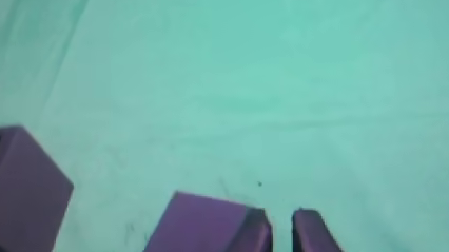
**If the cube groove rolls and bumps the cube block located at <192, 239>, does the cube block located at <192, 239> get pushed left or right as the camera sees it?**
Right.

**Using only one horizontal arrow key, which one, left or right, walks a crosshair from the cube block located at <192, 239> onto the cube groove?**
Left.

